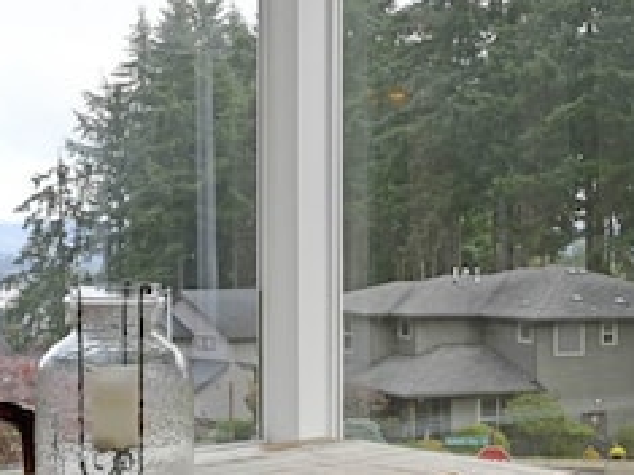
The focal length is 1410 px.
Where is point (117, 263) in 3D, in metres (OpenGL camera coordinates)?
(-0.59, -0.08, -4.15)

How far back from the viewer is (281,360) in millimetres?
4441

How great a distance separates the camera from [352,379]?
447 cm

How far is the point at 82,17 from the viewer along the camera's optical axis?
13.4 ft

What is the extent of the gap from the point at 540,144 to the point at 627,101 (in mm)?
291

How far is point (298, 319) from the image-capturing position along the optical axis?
4.41 metres

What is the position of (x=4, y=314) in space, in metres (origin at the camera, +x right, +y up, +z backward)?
(-0.87, -0.21, -3.88)

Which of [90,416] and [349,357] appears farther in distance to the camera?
[349,357]

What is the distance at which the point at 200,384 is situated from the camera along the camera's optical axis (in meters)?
4.39

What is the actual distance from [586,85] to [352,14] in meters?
0.91

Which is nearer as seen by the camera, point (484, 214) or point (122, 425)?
point (122, 425)

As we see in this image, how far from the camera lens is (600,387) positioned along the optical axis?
3878mm

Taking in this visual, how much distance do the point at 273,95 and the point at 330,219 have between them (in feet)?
1.42

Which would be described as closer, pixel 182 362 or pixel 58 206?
pixel 182 362

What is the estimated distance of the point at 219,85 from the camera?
14.5ft

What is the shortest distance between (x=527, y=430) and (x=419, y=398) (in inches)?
14.6

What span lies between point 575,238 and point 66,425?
1990 mm

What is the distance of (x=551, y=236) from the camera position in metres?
3.96

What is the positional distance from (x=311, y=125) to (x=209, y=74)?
0.36 m

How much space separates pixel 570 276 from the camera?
3.93 metres

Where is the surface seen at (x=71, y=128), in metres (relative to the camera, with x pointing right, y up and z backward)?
(-0.71, 0.32, -4.06)
